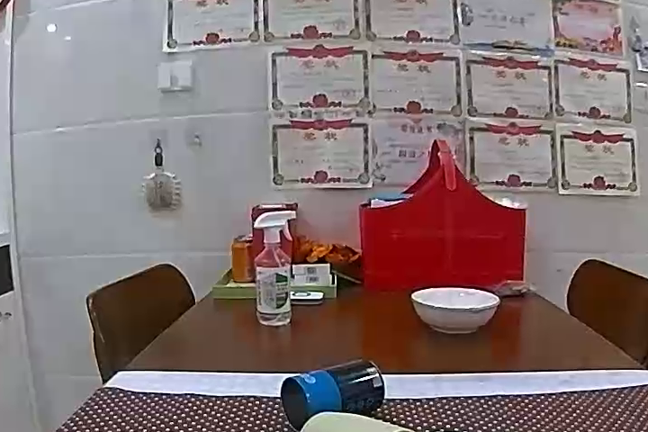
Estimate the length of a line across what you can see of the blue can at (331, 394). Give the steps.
True size: about 12.5 cm
Edges: (283, 406), (384, 381)
Size in the image = sqrt((384 - 283)^2 + (406 - 381)^2) = 104 px
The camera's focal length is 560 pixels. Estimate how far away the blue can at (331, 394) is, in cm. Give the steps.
Depth = focal length * true size / size in the image = 560 * 12.5 / 104 = 67.3 cm
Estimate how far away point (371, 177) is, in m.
1.508
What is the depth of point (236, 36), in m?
1.438
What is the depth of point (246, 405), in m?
0.713
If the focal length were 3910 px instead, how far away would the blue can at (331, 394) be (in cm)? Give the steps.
Depth = focal length * true size / size in the image = 3910 * 12.5 / 104 = 470.0 cm
